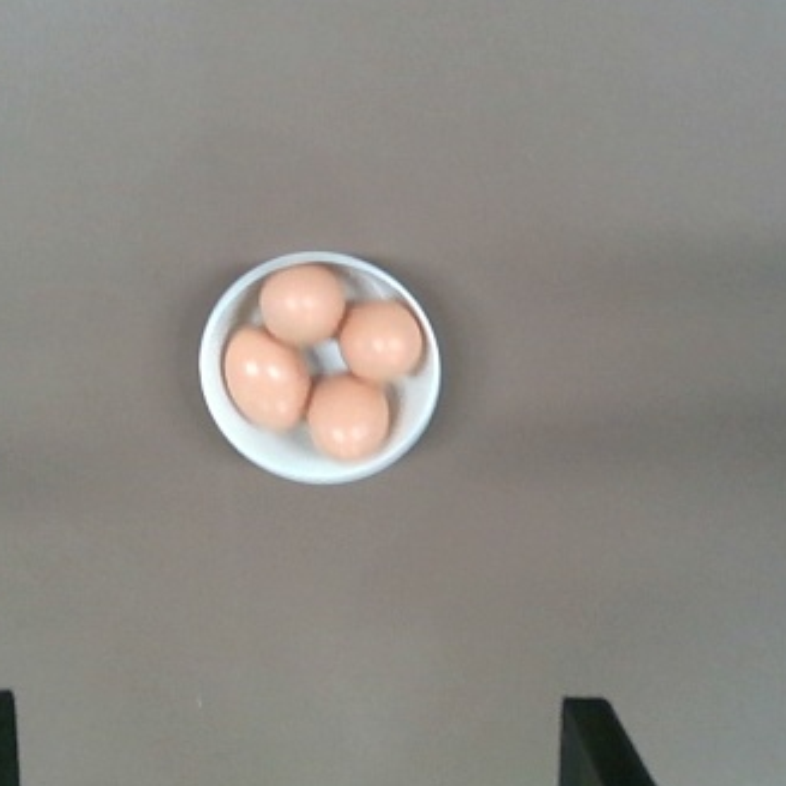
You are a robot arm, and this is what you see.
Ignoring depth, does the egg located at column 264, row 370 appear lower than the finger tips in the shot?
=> Nope
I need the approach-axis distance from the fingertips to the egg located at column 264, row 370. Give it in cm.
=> 30.6
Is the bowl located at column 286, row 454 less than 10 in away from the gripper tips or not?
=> Nope
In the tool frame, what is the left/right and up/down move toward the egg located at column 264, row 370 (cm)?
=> left by 3.3, up by 2.9
